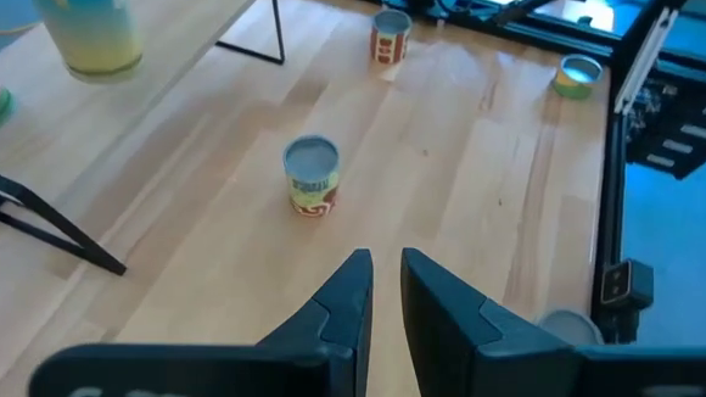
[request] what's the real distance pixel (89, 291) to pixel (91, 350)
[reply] around 496mm
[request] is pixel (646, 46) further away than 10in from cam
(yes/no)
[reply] yes
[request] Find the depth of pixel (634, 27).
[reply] around 621mm
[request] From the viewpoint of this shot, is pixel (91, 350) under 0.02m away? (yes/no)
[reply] no
